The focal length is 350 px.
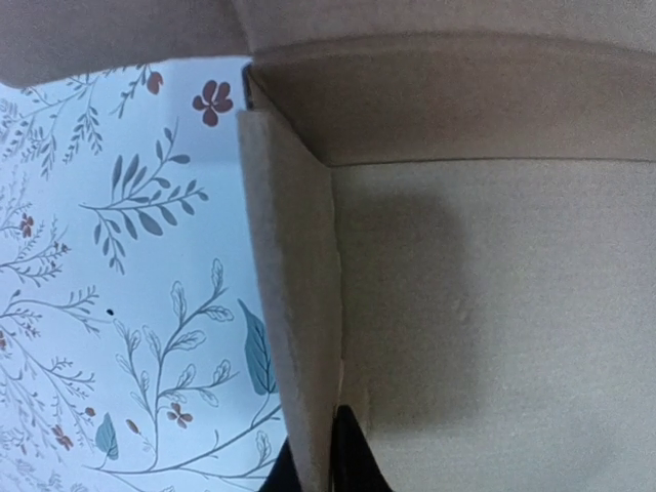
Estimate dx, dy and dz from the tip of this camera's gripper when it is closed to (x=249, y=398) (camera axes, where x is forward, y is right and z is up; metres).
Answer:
(0.025, -0.028, -0.005)

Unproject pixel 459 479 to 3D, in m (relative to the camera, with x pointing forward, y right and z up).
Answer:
(0.102, 0.050, -0.088)

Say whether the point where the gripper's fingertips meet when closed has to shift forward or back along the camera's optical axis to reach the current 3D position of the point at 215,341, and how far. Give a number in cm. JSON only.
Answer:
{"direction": "forward", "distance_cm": 2.6}

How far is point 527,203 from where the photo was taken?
9.4 cm

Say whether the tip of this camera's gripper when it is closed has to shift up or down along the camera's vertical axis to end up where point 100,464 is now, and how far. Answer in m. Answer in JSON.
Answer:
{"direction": "down", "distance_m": 0.072}

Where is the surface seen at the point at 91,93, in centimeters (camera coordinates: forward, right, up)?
(12.6, -10.7, 6.7)

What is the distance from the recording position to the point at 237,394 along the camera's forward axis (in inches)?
4.65

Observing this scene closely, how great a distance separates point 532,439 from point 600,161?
0.099 meters

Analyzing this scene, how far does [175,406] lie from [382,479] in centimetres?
9.8

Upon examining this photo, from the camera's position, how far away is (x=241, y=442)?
0.392ft

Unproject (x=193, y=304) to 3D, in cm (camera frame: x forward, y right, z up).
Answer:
(11.9, -4.8, -2.3)

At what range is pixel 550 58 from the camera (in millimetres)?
76

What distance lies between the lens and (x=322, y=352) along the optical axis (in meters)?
0.082

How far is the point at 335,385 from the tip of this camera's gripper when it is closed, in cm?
1.1

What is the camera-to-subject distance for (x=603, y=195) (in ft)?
0.291

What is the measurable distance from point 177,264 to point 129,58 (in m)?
0.090

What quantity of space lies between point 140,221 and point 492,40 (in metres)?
0.135

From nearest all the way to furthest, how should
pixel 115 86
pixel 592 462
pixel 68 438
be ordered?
pixel 592 462
pixel 115 86
pixel 68 438

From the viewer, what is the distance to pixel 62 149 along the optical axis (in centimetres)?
13.1

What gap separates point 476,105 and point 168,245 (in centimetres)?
11.2

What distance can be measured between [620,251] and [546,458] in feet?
0.262

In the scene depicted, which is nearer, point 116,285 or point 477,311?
point 477,311

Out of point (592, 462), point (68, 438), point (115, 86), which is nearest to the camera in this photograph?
point (592, 462)

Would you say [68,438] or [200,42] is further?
[68,438]

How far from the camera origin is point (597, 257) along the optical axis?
0.296 ft

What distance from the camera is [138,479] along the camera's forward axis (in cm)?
13.4

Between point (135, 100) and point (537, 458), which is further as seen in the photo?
point (135, 100)
